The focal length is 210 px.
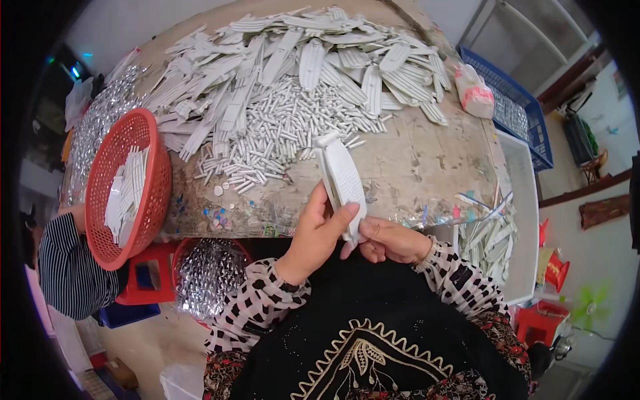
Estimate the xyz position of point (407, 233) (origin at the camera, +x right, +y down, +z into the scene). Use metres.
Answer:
(0.110, 0.049, 0.295)

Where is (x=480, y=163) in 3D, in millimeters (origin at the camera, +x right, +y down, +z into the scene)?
(376, -98, 423)

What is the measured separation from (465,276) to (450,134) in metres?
0.34

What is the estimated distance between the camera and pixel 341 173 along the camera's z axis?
9.74 inches

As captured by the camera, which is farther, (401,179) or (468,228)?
(468,228)

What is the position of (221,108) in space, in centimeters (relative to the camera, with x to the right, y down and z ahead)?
(-25.0, -20.6, 37.1)

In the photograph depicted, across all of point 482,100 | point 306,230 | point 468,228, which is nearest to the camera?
point 306,230

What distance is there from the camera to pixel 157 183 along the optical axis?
0.964 ft

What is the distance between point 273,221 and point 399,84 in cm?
42.3

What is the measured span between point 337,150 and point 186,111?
36.2 centimetres

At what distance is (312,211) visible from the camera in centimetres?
25.1

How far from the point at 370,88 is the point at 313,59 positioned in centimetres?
15.4

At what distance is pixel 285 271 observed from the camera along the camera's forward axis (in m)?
0.25

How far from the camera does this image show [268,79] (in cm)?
39.0

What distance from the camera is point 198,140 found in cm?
36.0

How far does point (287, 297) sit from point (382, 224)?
0.18 metres

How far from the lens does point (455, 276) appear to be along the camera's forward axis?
0.28 meters

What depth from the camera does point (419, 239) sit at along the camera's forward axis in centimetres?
29.6

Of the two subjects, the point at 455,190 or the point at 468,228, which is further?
the point at 468,228

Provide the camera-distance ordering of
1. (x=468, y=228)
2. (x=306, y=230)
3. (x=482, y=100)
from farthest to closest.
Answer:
(x=468, y=228)
(x=482, y=100)
(x=306, y=230)

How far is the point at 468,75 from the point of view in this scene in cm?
41.0

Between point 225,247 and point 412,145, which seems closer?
point 412,145

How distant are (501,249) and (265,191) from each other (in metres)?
1.12
